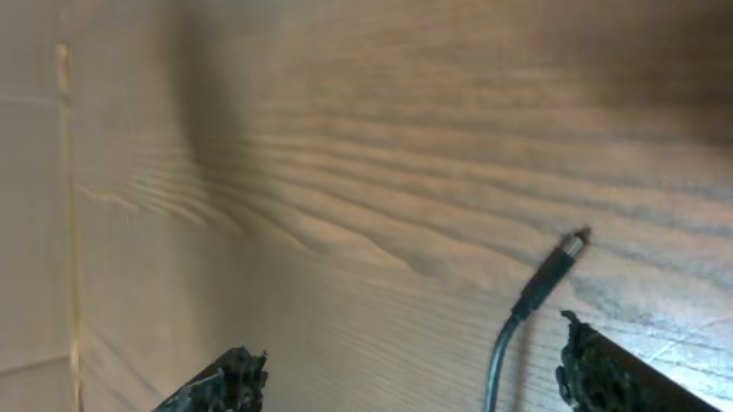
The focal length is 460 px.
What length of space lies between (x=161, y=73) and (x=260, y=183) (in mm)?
193

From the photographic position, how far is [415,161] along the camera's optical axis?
22.0 centimetres

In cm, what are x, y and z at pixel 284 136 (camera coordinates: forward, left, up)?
(29.8, 5.1, 4.4)

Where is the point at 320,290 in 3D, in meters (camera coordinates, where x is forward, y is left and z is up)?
(0.280, 0.027, -0.051)

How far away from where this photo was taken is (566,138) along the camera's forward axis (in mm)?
166

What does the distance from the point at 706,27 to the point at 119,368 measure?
0.660 meters

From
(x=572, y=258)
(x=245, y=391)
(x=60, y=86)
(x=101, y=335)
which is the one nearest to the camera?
(x=245, y=391)

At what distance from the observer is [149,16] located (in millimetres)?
450

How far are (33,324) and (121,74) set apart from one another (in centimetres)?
42.7

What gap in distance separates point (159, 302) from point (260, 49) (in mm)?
292

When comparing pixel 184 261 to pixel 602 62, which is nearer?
pixel 602 62

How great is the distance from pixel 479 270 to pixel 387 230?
5.7 centimetres

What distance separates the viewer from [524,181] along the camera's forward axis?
0.180m

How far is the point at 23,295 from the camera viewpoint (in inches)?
27.17

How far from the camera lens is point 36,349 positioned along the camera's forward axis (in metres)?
0.706

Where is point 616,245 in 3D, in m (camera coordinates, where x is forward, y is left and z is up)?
(0.155, -0.087, -0.014)

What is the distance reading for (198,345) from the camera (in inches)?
16.11

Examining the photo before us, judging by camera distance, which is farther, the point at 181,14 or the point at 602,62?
the point at 181,14

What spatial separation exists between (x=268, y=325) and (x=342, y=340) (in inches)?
3.13

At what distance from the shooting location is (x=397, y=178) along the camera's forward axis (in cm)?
22.9

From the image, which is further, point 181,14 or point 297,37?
point 181,14

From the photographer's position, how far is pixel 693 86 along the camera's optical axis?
13.6 cm

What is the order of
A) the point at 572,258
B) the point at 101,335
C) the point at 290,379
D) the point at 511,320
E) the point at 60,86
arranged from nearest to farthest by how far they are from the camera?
the point at 572,258, the point at 511,320, the point at 290,379, the point at 101,335, the point at 60,86
